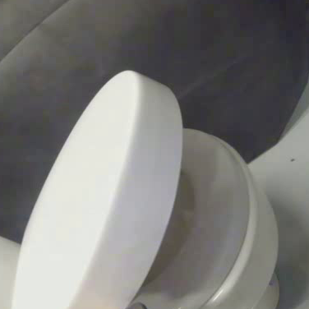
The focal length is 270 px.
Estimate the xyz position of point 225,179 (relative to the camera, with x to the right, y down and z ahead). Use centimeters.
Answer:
(7.2, 2.7, 26.8)

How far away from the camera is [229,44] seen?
59.0 cm

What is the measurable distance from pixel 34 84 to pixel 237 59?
48.2 centimetres

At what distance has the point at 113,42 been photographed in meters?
0.557

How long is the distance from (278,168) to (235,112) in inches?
7.80

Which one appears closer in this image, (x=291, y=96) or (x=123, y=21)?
(x=123, y=21)

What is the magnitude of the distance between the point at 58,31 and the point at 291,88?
2.032ft

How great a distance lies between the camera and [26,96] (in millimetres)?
590

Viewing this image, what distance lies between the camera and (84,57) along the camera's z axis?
0.566m

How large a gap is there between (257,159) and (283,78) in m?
0.277

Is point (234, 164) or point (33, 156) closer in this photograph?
point (234, 164)

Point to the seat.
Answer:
(224, 216)

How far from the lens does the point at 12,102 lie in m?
0.589

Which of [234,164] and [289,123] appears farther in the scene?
[289,123]

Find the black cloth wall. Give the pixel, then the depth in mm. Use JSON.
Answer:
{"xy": [56, 34], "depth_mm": 525}

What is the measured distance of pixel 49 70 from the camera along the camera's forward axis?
0.569 meters

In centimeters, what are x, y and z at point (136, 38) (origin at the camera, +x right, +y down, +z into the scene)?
(-3.2, -30.4, 56.0)

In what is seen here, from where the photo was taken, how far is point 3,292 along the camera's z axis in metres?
0.391

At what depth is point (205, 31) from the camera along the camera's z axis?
565 mm
